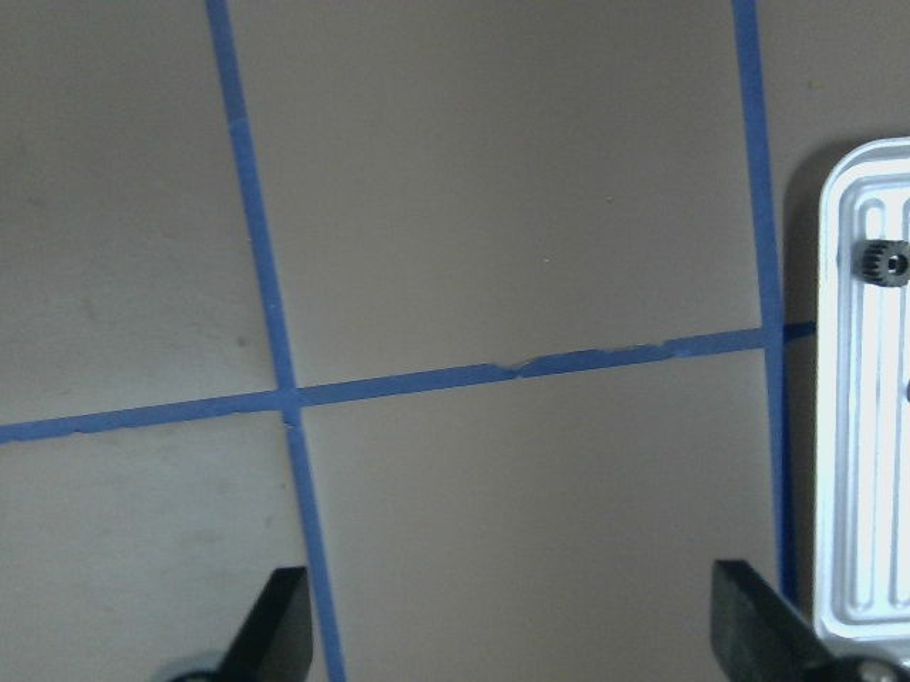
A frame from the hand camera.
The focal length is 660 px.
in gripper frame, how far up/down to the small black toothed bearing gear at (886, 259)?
Up by 7.9 centimeters
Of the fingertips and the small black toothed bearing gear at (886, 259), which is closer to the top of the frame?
The small black toothed bearing gear at (886, 259)
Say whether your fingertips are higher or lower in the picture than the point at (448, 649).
Higher
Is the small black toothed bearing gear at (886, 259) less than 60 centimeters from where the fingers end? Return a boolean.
True
